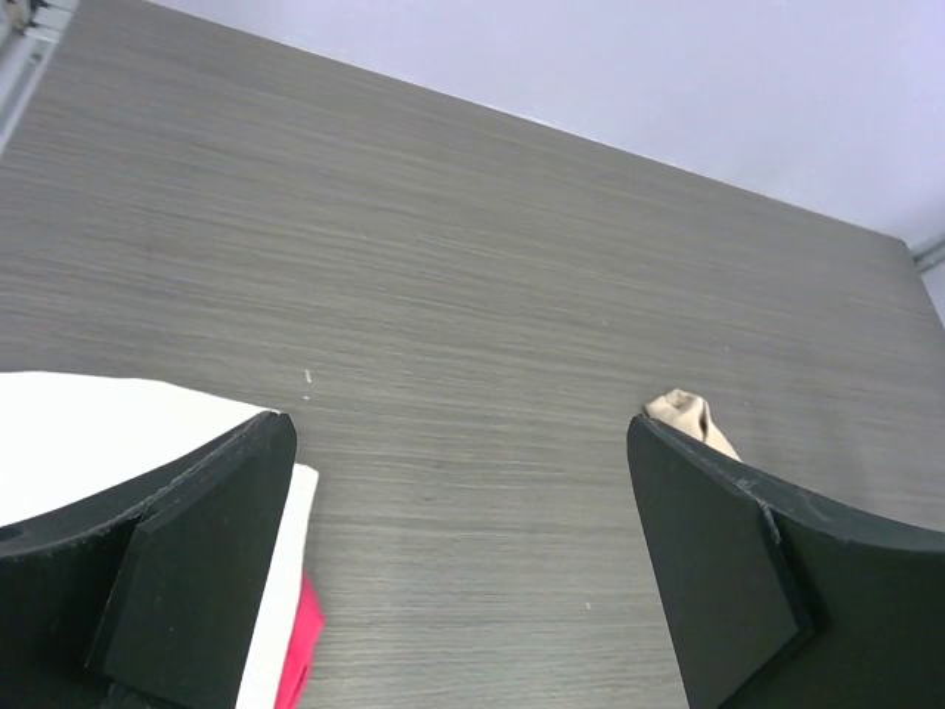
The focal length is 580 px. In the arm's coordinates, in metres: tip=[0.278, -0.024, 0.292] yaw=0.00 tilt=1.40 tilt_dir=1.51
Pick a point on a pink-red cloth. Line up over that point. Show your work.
Pink-red cloth: at (310, 621)
Where the gripper would land: (317, 583)
Gap right in the picture ≈ -0.004 m
Gap up in the picture ≈ -0.025 m
Picture right, in the arm's axes = (cos(yaw), sin(yaw)) = (cos(0.00), sin(0.00)) = (1.000, 0.000)
Picture up, in the arm's axes = (-sin(yaw), cos(yaw)) = (0.000, 1.000)
Move = gap right × picture right + gap up × picture up = -0.004 × (1.000, 0.000) + (-0.025) × (0.000, 1.000) = (-0.004, -0.025) m
Goal = tip + move = (0.278, -0.024) + (-0.004, -0.025) = (0.274, -0.049) m
Length of the move = √((-0.004)² + (-0.025)²) = 0.025 m
Lined up to begin with (within 0.02 m)? 0.025 ≥ 0.02, so no
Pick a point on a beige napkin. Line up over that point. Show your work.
Beige napkin: at (681, 409)
Where the gripper would land: (317, 583)
Gap right in the picture ≈ 0.310 m
Gap up in the picture ≈ 0.164 m
Picture right, in the arm's axes = (cos(yaw), sin(yaw)) = (cos(0.00), sin(0.00)) = (1.000, 0.000)
Picture up, in the arm's axes = (-sin(yaw), cos(yaw)) = (0.000, 1.000)
Move = gap right × picture right + gap up × picture up = 0.310 × (1.000, 0.000) + 0.164 × (0.000, 1.000) = (0.310, 0.164) m
Goal = tip + move = (0.278, -0.024) + (0.310, 0.164) = (0.588, 0.140) m
Length of the move = √(0.310² + 0.164²) = 0.351 m
Lined up to begin with (within 0.02 m)? 0.351 ≥ 0.02, so no
